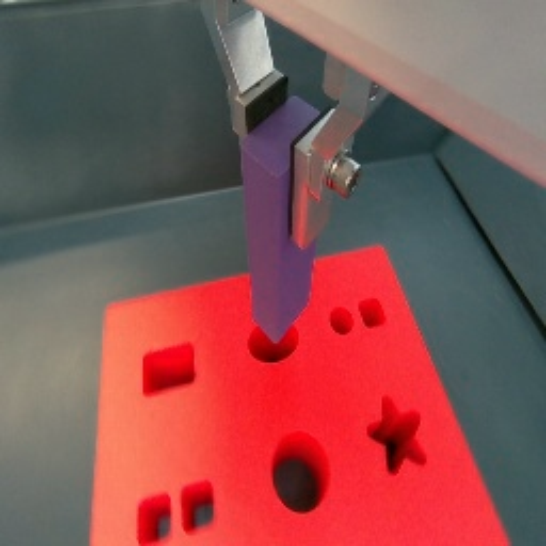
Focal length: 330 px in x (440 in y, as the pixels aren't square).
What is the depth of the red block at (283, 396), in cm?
22.2
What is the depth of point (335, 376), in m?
0.230
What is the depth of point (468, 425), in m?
0.267
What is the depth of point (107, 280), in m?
0.322
